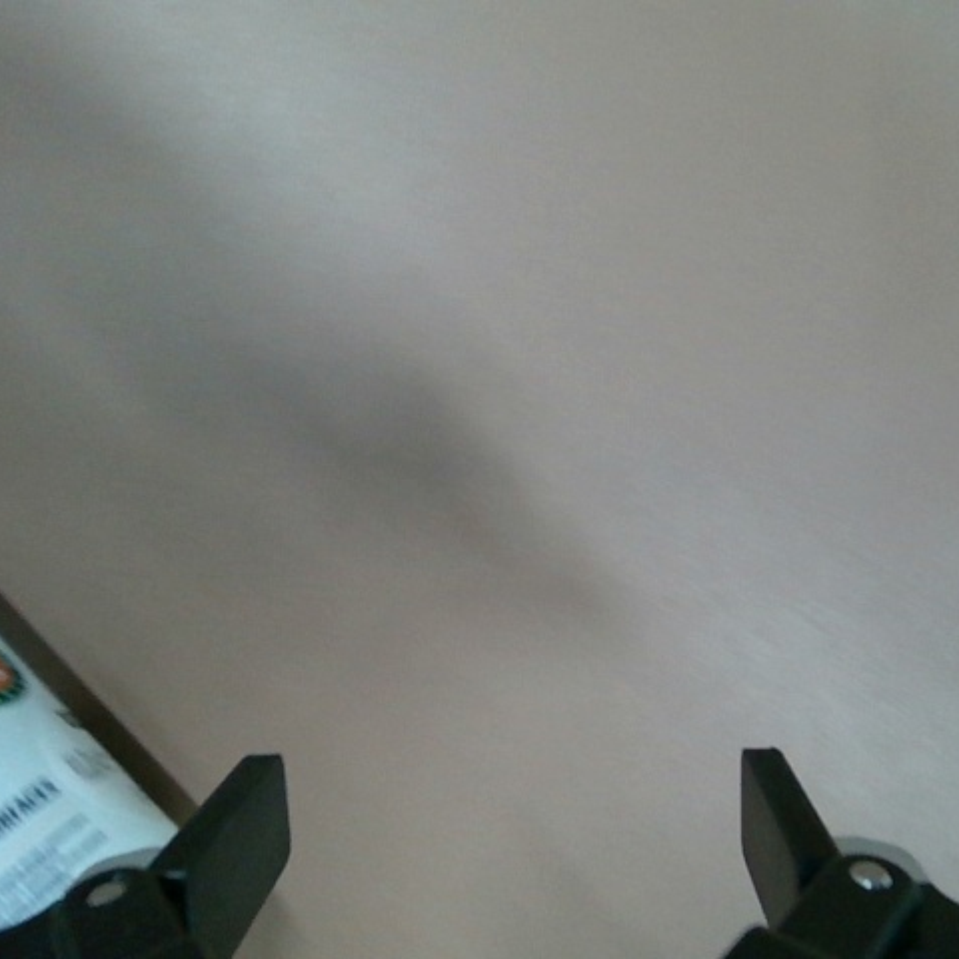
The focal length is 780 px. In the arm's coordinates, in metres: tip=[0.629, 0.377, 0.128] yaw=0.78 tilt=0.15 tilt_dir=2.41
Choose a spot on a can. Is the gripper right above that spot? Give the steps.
Can: at (30, 808)
Going straight down, the gripper lands at: (538, 652)
Gap right in the image ≈ -0.138 m
Gap up in the image ≈ -0.025 m
Image right, in the arm's axes = (cos(yaw), sin(yaw)) = (cos(0.78), sin(0.78)) = (0.711, 0.703)
Image up, in the arm's axes = (-sin(yaw), cos(yaw)) = (-0.703, 0.711)
Move = gap right × image right + gap up × image up = -0.138 × (0.711, 0.703) + (-0.025) × (-0.703, 0.711) = (-0.081, -0.115) m
Target = tip + move = (0.629, 0.377) + (-0.081, -0.115) = (0.548, 0.262) m
Length of the move = √((-0.081)² + (-0.115)²) = 0.141 m
Lined up (within 0.02 m)? 0.141 ≥ 0.02, so no
